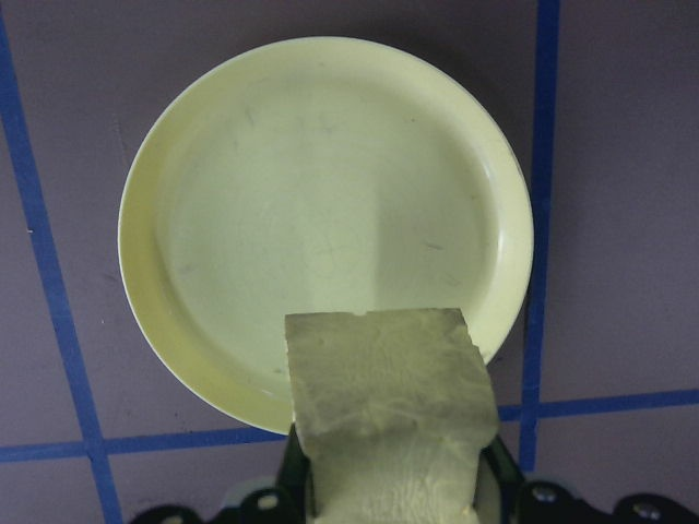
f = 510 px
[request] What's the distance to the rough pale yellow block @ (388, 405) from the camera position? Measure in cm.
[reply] 13.7 cm
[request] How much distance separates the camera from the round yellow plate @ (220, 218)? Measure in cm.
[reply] 23.5 cm
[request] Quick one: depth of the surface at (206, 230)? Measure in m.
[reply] 0.236 m
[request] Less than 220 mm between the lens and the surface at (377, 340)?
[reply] yes
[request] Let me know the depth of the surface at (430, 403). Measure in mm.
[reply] 137 mm
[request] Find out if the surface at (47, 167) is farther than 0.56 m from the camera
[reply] no
